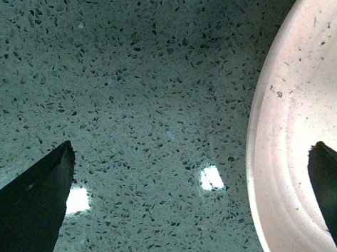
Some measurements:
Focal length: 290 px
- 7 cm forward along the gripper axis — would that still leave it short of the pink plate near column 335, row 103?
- No
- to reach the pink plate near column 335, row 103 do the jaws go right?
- Yes
